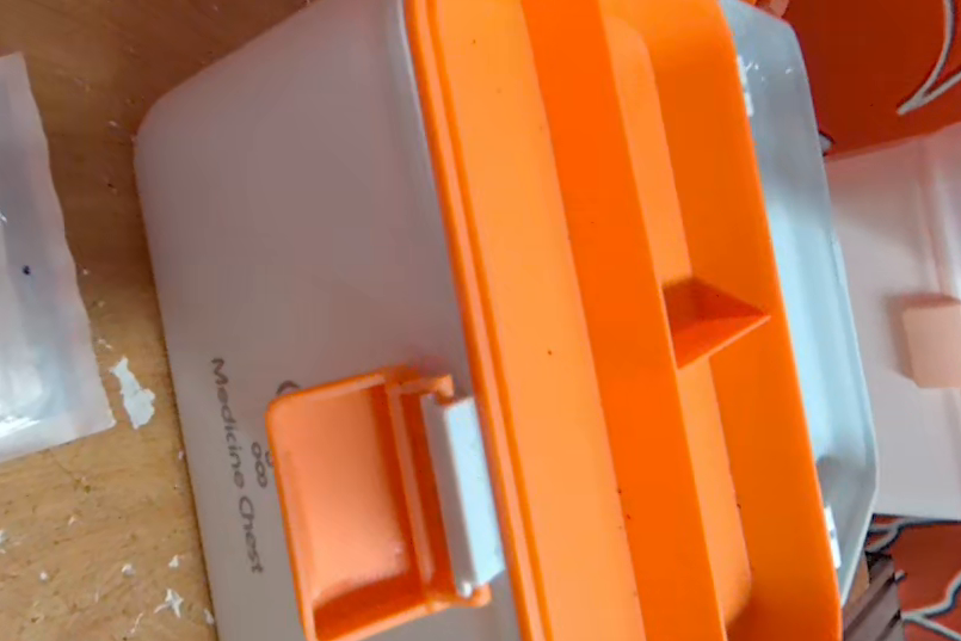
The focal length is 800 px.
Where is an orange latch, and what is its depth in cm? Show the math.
Location: (356, 476)
Opposite edges: (283, 524), (440, 495)
Size in the image = sqrt((440 - 283)**2 + (524 - 495)**2) = 160 px
True size ~ 3.2 cm
Depth = focal length * true size / size in the image = 800 * 3.2 / 160 = 16.0 cm
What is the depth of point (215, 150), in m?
0.210
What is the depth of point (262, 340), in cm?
20.5
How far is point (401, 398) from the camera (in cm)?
16.2
